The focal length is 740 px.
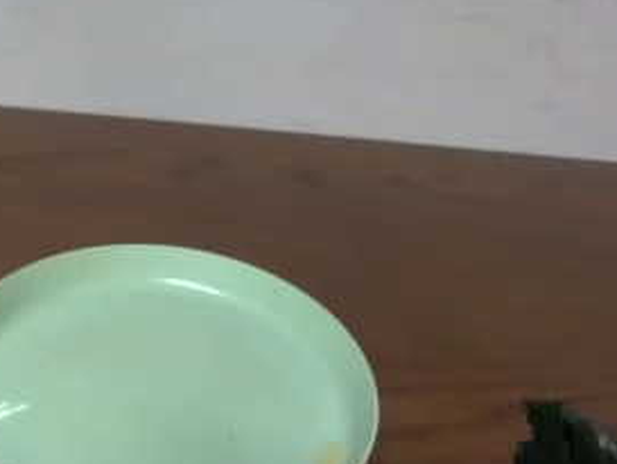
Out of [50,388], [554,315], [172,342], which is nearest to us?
[50,388]

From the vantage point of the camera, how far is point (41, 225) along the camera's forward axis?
44.2cm

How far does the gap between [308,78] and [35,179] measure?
0.798 ft

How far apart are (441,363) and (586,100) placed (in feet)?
1.13

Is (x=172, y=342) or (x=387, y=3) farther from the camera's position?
(x=387, y=3)

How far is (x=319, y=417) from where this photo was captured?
1.108 feet

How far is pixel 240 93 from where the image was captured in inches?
24.05

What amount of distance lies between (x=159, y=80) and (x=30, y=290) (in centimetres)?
28.6

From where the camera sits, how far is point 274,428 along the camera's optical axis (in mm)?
331

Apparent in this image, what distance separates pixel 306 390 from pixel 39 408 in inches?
4.84

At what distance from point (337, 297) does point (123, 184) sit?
0.17 m

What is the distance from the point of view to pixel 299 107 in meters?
0.63

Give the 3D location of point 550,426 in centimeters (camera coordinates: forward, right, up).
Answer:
(10.0, 2.9, -2.4)

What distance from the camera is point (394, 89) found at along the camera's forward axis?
631 millimetres

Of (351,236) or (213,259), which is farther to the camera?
(351,236)

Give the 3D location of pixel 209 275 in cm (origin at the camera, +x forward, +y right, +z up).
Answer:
(39.2, -5.4, -2.3)

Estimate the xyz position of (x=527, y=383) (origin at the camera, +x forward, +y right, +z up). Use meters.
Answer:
(0.409, 0.107, -0.077)

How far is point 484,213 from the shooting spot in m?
0.57

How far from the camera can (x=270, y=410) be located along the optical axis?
1.115 feet

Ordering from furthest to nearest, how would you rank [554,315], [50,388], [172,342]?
[554,315] → [172,342] → [50,388]

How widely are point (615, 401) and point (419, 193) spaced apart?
0.21 m

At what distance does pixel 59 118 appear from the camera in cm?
58.2

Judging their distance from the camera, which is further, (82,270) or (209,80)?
(209,80)
